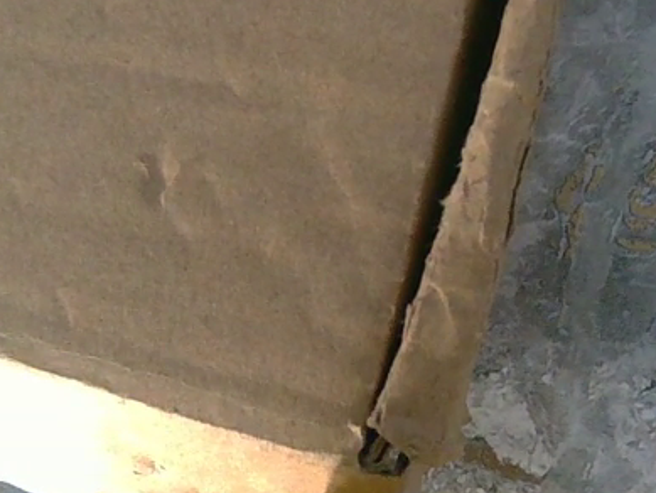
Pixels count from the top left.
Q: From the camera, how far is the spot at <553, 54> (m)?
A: Approximately 0.119 m.
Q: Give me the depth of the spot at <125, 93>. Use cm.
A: That's 9.1 cm.
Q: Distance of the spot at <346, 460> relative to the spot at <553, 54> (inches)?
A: Somewhere around 3.2 in.
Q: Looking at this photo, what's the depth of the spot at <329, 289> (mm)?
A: That's 83 mm.
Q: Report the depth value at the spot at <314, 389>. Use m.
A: 0.082 m or so.
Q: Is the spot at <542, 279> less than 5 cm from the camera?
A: nope
